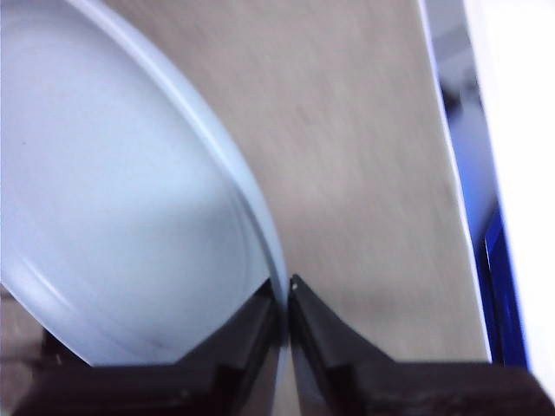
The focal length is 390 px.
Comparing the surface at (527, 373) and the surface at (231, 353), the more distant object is the surface at (231, 353).
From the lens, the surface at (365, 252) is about 35 cm away.
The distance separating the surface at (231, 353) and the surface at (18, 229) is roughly 15 cm.
